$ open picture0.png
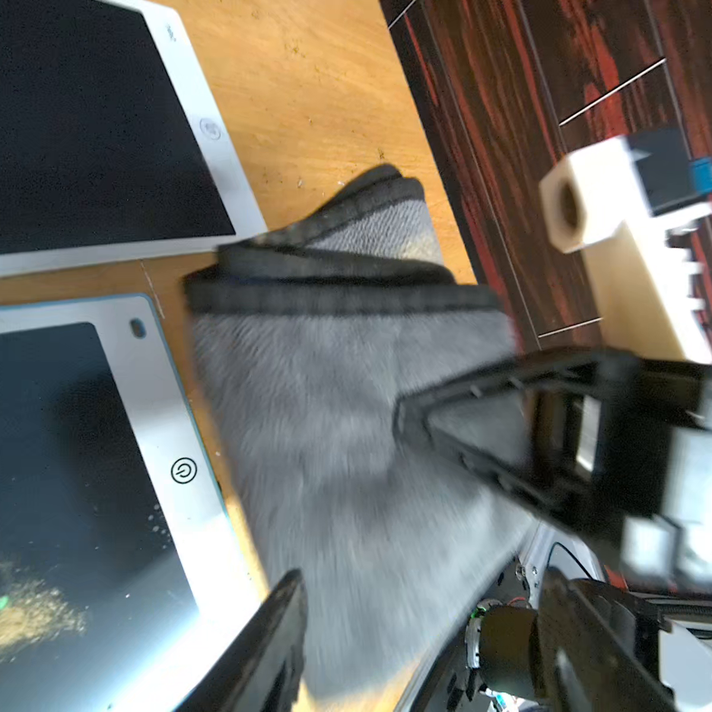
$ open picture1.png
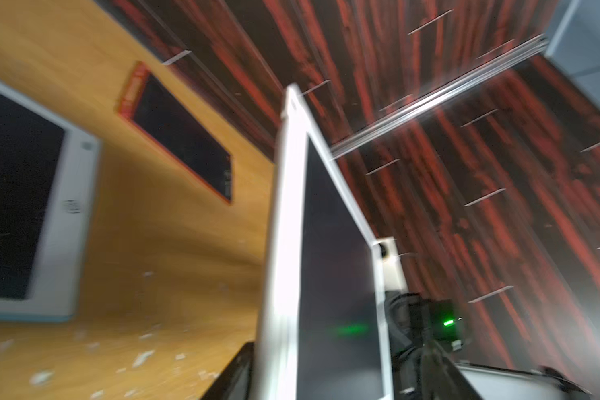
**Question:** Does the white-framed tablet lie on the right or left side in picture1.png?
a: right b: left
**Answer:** b: left

